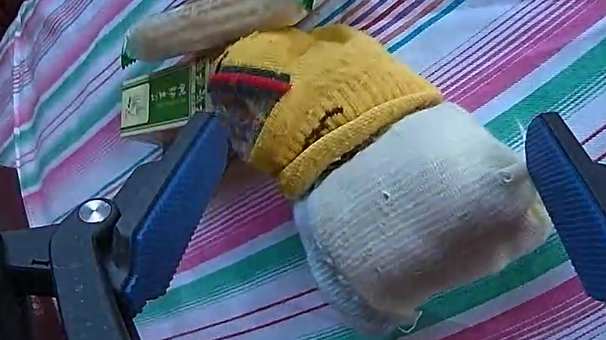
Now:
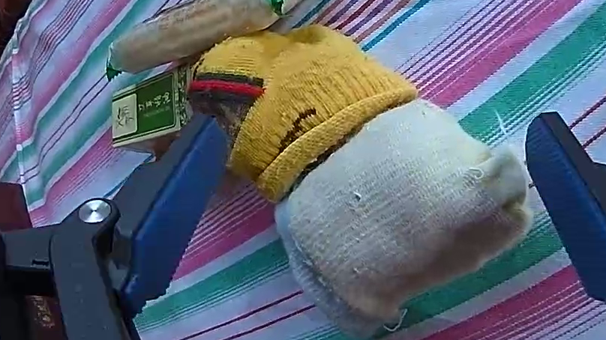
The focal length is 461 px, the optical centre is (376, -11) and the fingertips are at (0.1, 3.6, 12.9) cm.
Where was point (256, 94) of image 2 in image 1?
[283, 90]
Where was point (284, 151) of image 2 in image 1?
[308, 149]
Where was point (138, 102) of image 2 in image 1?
[151, 92]
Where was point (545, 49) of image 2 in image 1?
[569, 60]
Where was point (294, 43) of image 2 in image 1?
[318, 41]
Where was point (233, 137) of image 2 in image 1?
[256, 132]
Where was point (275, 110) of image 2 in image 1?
[301, 107]
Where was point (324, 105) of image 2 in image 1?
[351, 104]
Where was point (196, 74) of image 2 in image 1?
[221, 67]
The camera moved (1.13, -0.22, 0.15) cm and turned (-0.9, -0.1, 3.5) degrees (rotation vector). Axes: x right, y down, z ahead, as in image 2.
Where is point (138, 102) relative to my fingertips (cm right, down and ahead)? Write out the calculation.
Match in image 1: (151, 92)
Lens distortion: too large to triangulate
Estimated depth ≈ 19.7 cm
Right of the camera ≈ -11.5 cm
Down from the camera ≈ 5.5 cm
From the fingertips = (right, down, depth) - fingertips = (-11.5, 5.5, 19.7) - (0.1, 3.6, 12.9) = (-11.6, 1.9, 6.8) cm
Would closing now pinch that exact spot? no
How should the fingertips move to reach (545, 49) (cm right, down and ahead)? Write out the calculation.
Match in image 1: (569, 60)
Lens distortion: too large to triangulate
Estimated depth ≈ 14.5 cm
Right of the camera ≈ 5.6 cm
Down from the camera ≈ 2.0 cm
From the fingertips = (right, down, depth) - fingertips = (5.6, 2.0, 14.5) - (0.1, 3.6, 12.9) = (5.5, -1.6, 1.6) cm
Would closing now pinch that exact spot? no
